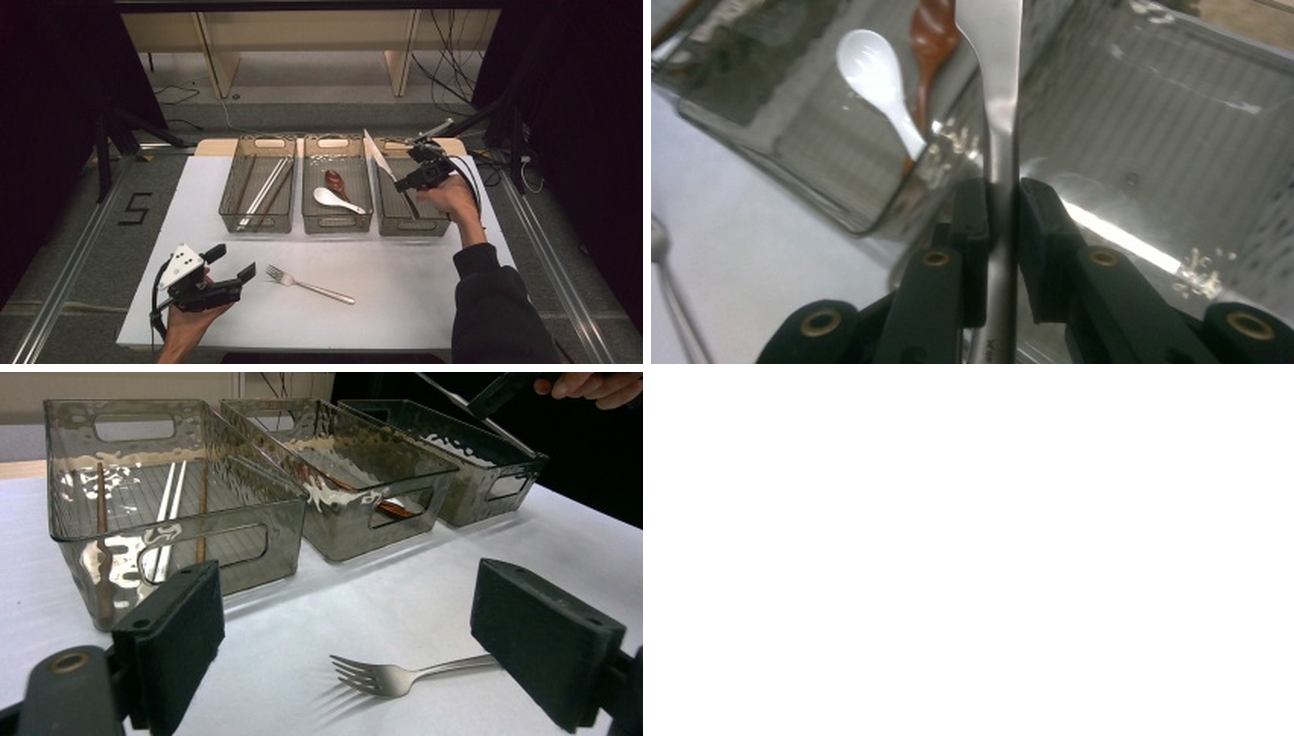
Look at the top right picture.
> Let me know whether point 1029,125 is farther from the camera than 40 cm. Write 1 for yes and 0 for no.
0
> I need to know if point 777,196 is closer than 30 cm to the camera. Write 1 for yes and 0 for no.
1
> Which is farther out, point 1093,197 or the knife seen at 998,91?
point 1093,197
